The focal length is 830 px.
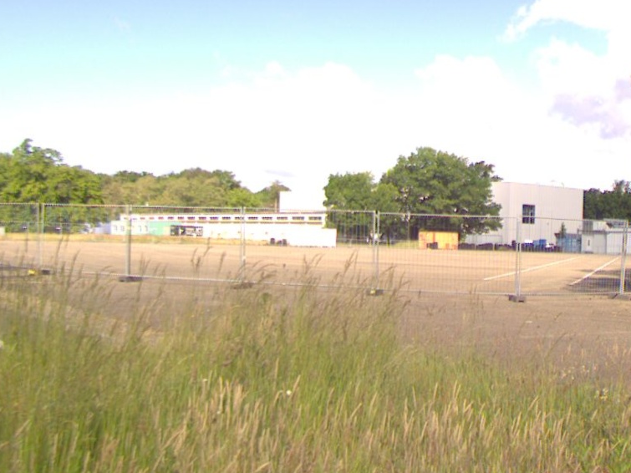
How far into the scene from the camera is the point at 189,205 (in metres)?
22.0

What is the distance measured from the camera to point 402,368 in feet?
22.5

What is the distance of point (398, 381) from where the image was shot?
247 inches

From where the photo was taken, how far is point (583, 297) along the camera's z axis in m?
20.0

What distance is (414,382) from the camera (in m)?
6.41

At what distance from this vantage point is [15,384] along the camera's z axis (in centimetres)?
420

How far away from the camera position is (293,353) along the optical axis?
535 centimetres

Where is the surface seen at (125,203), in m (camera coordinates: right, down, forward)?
(-4.89, -0.82, 22.86)

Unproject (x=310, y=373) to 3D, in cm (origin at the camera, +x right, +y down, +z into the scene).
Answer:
(-1, 81, 512)

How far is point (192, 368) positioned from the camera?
190 inches

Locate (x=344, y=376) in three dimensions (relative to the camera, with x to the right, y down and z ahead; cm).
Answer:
(21, 90, 553)

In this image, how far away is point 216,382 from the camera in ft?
18.2
